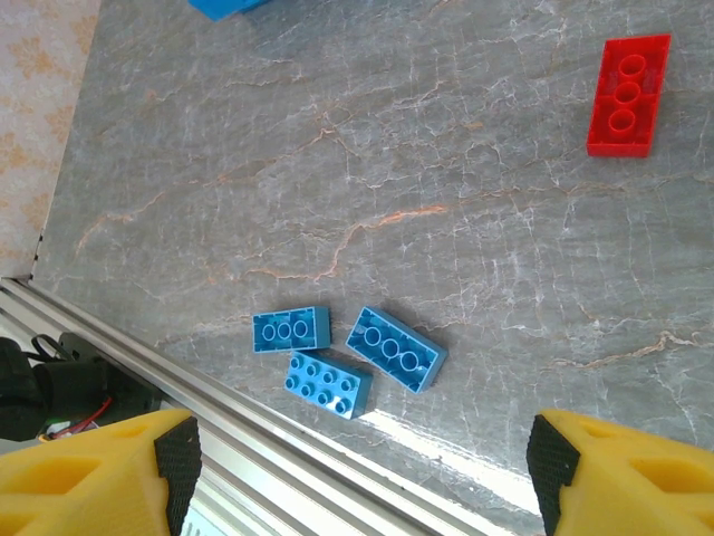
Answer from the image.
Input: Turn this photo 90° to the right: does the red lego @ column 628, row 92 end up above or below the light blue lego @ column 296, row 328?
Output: below
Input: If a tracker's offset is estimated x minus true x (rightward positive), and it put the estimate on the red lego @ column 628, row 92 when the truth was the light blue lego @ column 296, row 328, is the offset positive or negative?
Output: positive
